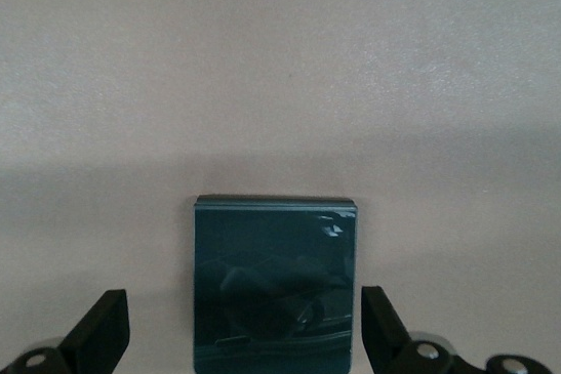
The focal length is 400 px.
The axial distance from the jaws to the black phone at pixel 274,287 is 0.5cm.
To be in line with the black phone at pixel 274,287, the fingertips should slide 1.2cm to the right.
